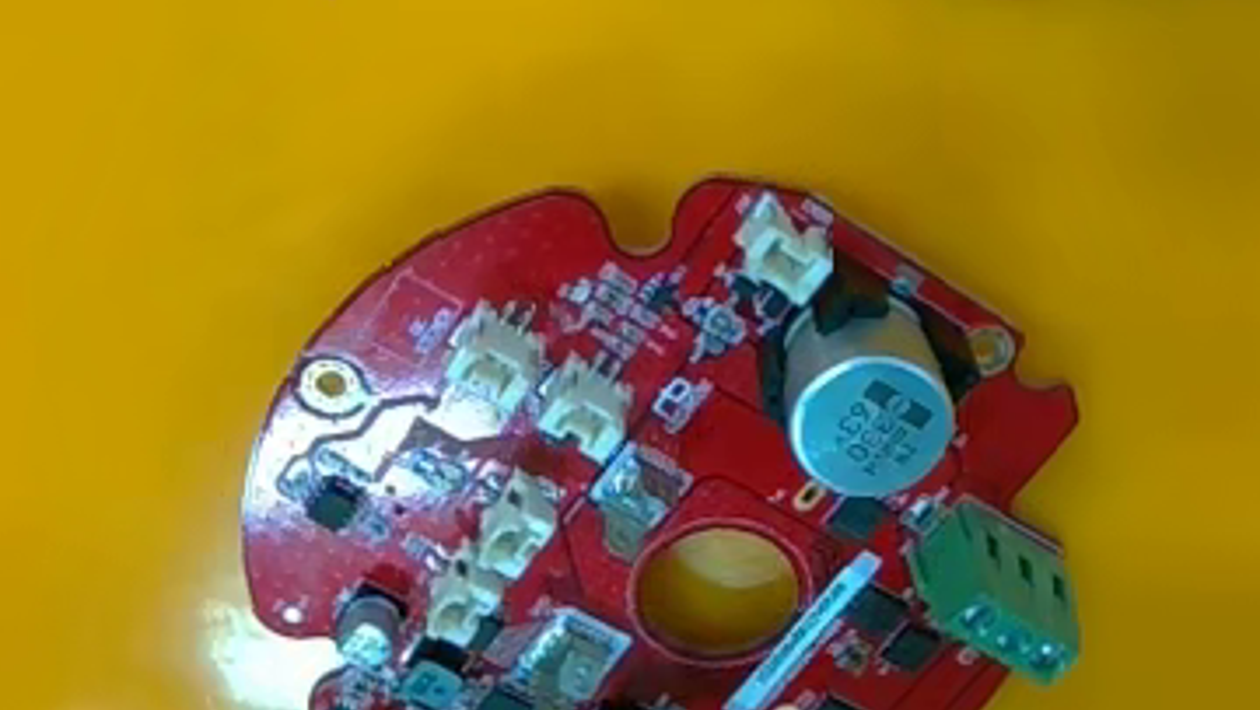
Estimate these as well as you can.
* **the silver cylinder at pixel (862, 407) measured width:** 0.015 m
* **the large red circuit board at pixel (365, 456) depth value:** 0.153 m
